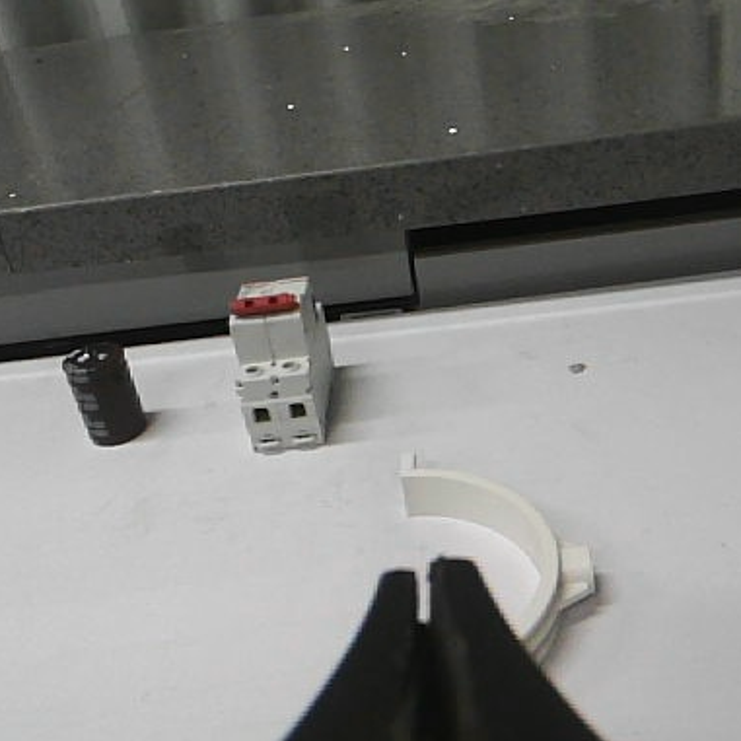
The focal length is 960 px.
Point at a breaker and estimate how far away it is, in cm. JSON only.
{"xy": [281, 366], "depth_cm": 45.7}
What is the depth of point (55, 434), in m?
0.514
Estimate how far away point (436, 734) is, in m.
0.091
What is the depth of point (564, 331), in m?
0.537
